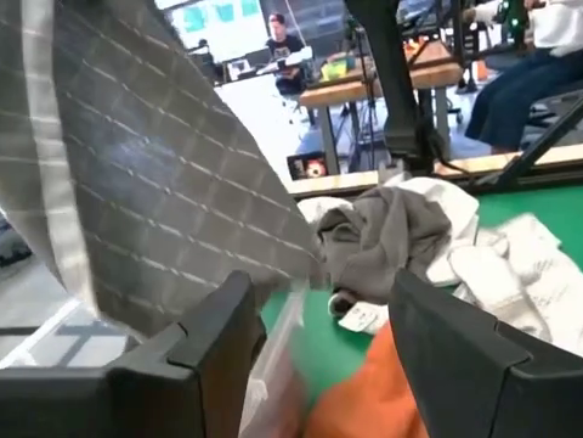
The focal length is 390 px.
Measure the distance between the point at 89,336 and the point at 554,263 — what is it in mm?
551

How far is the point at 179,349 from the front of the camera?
0.207 ft

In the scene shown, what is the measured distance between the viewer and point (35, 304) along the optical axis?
2.536 m

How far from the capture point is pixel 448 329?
0.073 metres

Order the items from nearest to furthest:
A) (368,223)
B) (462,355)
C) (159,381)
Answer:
(159,381), (462,355), (368,223)

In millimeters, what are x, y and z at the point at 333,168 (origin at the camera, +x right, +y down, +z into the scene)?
(243, -295, 2314)

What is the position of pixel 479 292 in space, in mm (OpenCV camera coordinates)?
(207, 81, 435)

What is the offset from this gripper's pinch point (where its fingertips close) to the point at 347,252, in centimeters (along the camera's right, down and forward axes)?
(7.4, 2.9, 46.6)

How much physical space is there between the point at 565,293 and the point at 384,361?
22.1 centimetres

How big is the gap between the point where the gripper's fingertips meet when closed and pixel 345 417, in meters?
0.304

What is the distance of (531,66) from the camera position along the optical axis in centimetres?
262.9

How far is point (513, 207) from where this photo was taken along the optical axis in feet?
2.197

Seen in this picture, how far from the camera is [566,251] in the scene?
54.0cm

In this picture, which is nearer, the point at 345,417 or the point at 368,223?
the point at 345,417

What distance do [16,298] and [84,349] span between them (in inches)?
112.87

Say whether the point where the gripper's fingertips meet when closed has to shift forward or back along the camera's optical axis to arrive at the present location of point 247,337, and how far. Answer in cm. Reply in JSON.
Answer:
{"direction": "back", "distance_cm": 2.1}

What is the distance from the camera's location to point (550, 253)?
50.3 centimetres

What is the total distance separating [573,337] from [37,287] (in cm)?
318.3

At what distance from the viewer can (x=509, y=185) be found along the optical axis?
0.718 metres

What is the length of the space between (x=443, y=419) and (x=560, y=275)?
0.488 m

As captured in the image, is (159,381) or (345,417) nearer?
(159,381)

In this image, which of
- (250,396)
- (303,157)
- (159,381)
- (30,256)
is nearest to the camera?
(159,381)

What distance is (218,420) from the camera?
6.8cm

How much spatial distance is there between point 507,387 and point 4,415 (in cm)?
6.3

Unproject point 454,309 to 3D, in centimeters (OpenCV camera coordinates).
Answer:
(3.3, 1.8, 8.0)

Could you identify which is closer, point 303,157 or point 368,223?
point 368,223

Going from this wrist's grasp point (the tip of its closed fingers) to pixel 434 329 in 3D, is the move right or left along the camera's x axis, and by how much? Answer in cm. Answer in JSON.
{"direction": "right", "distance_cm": 2.1}
